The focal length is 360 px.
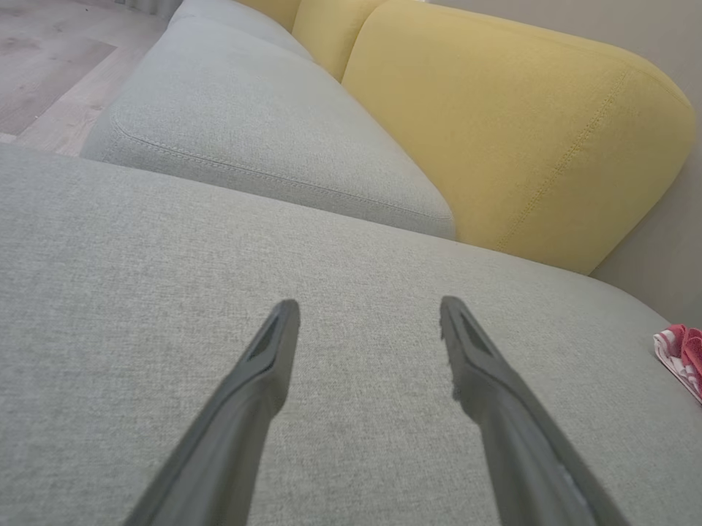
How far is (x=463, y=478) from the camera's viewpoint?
0.16 metres

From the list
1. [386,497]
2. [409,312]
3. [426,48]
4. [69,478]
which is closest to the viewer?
[69,478]

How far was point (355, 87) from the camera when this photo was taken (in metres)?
1.28

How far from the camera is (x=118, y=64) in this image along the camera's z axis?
1.61m

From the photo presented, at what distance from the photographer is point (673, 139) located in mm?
547

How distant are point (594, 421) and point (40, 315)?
311mm

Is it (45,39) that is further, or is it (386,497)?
(45,39)

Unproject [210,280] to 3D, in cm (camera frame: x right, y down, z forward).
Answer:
(-7.8, 1.0, 20.3)

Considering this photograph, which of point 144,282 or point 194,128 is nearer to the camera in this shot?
point 144,282

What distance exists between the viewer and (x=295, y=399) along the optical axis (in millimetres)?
160

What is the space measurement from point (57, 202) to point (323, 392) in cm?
19.5

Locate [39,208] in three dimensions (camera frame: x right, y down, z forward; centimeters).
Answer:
(-17.6, -3.1, 20.6)

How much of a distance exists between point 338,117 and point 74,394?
681 mm

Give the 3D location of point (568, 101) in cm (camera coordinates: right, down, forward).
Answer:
(33.4, -24.8, 53.6)

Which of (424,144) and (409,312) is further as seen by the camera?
(424,144)

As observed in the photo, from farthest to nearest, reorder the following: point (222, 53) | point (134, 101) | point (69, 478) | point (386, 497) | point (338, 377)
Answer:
1. point (222, 53)
2. point (134, 101)
3. point (338, 377)
4. point (386, 497)
5. point (69, 478)

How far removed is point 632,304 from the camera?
0.52m

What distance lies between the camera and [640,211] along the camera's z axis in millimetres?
627

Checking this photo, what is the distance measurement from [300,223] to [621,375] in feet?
1.00

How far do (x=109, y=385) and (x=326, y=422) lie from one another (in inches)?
3.43

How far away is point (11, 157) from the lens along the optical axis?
0.24m

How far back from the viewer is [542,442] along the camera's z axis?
0.195 feet

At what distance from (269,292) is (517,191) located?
521 millimetres
